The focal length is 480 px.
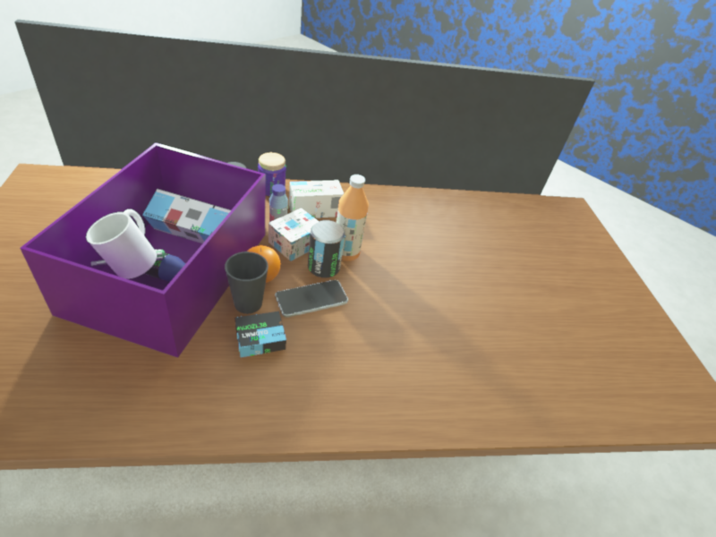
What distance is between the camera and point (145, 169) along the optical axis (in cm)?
103.1

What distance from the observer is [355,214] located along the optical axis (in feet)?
3.323

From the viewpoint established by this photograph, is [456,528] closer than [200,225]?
No

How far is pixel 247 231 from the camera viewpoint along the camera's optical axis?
1.014 metres

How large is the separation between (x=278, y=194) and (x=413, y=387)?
52.4 cm

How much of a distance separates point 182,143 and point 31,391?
892mm

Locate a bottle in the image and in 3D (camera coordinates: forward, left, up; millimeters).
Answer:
[277,202], at (1097, 185, 152)

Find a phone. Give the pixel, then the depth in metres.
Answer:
(311, 298), 0.996 metres

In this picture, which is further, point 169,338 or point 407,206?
point 407,206

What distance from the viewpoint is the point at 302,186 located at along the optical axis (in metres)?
1.174

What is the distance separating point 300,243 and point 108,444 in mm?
532

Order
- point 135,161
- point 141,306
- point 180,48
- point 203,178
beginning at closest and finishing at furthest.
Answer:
point 141,306 < point 135,161 < point 203,178 < point 180,48

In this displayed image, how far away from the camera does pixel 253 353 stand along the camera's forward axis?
881mm

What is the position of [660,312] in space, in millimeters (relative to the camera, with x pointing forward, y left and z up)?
(1118, -710, -104)

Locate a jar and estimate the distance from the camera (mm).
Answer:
(272, 171), 1190 mm

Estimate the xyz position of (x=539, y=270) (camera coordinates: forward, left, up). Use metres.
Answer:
(1.171, -0.446, -0.006)

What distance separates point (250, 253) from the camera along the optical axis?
0.929 meters

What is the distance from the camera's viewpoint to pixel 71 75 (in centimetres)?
128.8

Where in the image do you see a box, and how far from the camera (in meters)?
(259,334), 0.885 meters

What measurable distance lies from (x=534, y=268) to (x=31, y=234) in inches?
45.63

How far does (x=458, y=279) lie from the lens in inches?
43.67
